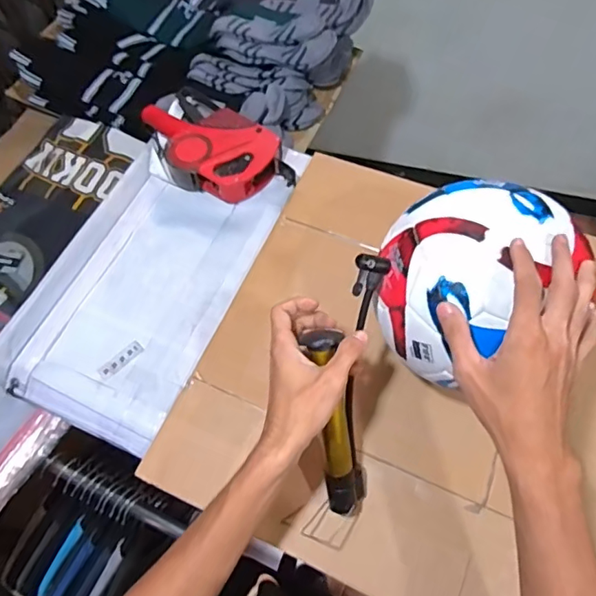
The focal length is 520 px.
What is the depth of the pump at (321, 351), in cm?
51.9
